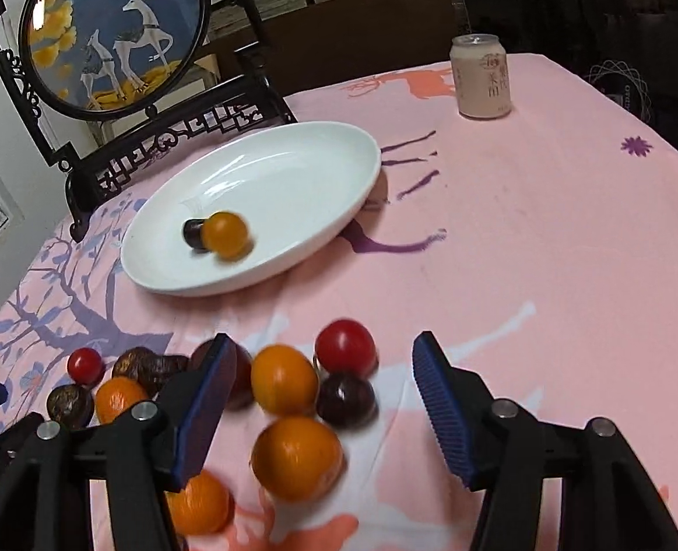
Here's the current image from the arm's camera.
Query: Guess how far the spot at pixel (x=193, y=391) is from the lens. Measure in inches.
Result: 3.4 in
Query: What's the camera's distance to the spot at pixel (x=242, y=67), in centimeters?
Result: 44.6 cm
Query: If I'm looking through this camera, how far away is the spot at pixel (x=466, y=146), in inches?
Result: 12.4 in
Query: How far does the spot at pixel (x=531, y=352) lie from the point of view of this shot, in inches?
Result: 6.5 in
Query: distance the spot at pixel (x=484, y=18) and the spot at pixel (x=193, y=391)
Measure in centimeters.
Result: 112.6 cm
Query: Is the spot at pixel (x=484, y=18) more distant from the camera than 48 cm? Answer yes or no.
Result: yes
